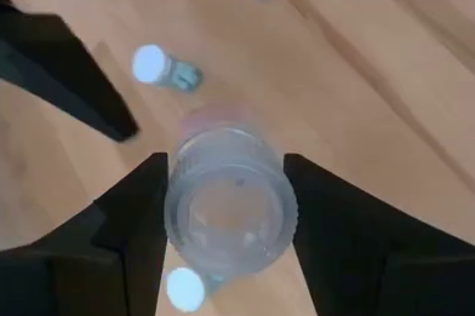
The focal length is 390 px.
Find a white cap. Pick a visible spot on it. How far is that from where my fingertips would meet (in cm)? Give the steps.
Where the fingertips would meet: pixel (226, 177), depth ≈ 11.0 cm
White cap: pixel (184, 282), depth ≈ 23.5 cm
Forward = object depth - fingertip depth = 23.5 - 11.0 = 12.5 cm
Right of the fingertips ≈ -1.3 cm
Down from the fingertips ≈ 8.5 cm
Distance = √(forward² + right² + down²) = √(12.5² + (-1.3)² + 8.5²) = 15.2 cm
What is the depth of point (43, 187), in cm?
37.7
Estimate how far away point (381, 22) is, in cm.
25.8
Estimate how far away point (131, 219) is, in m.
0.069
